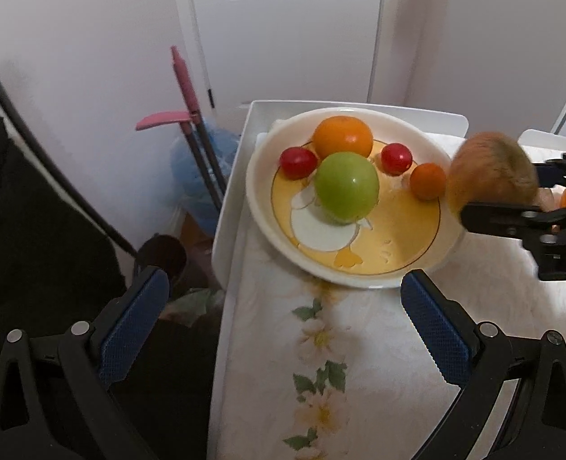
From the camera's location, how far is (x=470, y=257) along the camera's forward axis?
0.695 ft

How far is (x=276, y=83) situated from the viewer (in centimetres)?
110.1

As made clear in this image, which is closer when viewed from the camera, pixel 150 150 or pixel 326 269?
pixel 326 269

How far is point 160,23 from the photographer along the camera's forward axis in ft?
2.268

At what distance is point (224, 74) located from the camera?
1059 millimetres

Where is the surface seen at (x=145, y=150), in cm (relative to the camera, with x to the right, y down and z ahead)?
(-44.9, -24.5, 79.6)

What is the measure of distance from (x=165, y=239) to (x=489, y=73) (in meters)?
1.032

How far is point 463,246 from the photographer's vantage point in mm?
218

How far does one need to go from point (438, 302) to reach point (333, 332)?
0.118 metres

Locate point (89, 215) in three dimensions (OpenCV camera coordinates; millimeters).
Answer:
(-287, -11, 341)

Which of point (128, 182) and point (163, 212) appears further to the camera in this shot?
point (163, 212)

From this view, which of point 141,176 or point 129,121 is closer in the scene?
point 129,121

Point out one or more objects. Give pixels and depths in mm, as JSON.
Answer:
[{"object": "small orange fruit", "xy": [427, 181], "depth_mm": 219}, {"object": "green apple", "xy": [346, 188], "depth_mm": 196}]

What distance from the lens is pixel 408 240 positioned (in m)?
0.221

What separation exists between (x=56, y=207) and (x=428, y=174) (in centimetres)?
45.3

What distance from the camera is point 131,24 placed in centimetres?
55.5

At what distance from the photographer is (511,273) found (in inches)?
7.77

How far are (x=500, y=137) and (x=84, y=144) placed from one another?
0.734 metres
